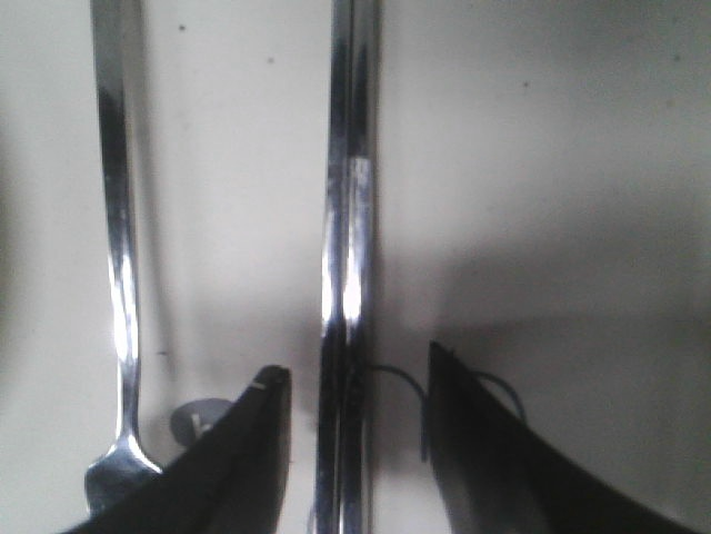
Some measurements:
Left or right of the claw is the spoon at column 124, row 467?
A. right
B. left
B
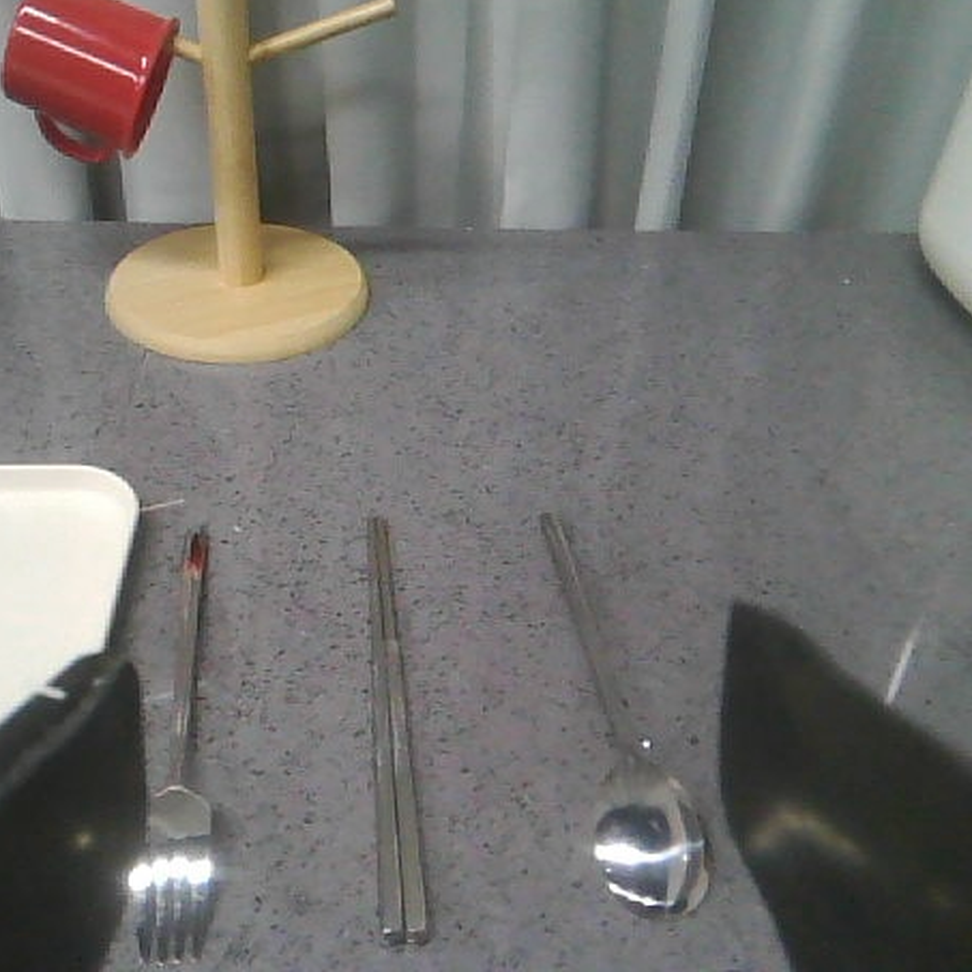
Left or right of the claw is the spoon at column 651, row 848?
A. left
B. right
B
